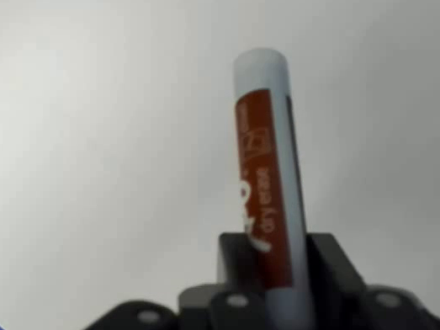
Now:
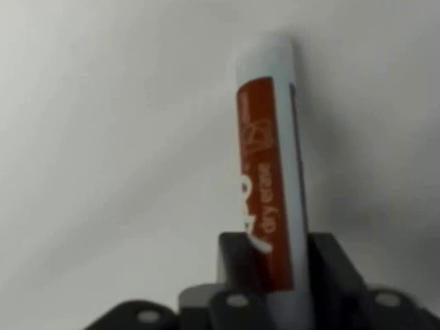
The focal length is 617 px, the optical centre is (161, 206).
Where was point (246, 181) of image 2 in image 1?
moved
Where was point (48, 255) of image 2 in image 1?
out of view
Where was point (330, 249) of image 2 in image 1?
on the gripper
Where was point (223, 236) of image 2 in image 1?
on the gripper
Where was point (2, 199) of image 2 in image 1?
out of view
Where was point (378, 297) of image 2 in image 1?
on the gripper
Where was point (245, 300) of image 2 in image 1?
on the gripper
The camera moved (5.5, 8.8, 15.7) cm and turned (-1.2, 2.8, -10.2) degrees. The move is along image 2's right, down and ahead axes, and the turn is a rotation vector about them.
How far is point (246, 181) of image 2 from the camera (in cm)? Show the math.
In image 1: it moved, so can't triangulate
Depth ≈ 16.9 cm
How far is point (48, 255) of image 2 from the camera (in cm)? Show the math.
In image 1: out of view, so can't triangulate
Depth ≈ 22.4 cm
